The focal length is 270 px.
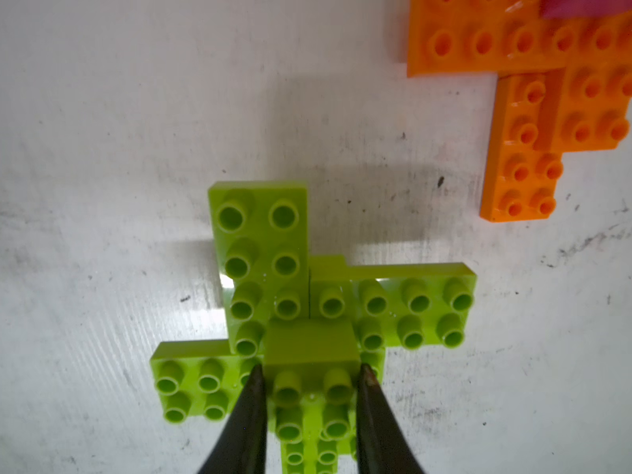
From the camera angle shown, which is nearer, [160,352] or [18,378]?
[160,352]

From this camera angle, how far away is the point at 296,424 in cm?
8.4

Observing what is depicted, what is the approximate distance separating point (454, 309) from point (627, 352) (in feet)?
0.668

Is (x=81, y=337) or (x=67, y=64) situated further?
(x=81, y=337)

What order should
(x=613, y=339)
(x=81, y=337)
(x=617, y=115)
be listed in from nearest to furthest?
(x=617, y=115) < (x=81, y=337) < (x=613, y=339)

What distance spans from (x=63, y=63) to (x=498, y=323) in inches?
10.69

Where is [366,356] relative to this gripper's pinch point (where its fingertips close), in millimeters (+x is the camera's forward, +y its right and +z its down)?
(17, 22, -2)

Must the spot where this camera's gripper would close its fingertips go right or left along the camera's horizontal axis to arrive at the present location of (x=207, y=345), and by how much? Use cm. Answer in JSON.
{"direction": "left", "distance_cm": 4.5}

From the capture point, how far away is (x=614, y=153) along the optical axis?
15.3 centimetres

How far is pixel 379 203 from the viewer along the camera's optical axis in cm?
14.7

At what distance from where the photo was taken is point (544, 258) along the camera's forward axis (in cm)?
16.8

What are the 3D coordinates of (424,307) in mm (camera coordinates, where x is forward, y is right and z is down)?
(102, 41, 25)

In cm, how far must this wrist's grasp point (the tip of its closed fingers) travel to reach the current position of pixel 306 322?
2.0

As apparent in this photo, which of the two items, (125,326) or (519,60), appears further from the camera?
(125,326)

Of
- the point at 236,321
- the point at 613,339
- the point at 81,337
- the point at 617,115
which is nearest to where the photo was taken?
the point at 236,321

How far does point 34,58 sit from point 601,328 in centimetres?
35.7

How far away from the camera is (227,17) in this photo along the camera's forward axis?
116 millimetres

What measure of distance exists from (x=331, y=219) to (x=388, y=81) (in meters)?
0.070

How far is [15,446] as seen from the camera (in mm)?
168

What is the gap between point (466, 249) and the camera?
161 mm

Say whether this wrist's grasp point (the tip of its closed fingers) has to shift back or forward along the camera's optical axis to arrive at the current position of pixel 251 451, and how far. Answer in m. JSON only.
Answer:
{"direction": "back", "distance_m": 0.030}

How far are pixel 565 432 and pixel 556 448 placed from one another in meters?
0.016

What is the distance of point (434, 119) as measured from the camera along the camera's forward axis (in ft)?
0.449

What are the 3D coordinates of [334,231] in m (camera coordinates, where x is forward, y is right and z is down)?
(0.149, 0.011, -0.003)

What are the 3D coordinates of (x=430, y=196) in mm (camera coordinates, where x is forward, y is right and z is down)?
(149, 64, -21)

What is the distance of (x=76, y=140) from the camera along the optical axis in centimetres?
12.3

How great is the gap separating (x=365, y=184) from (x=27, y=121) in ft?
0.534
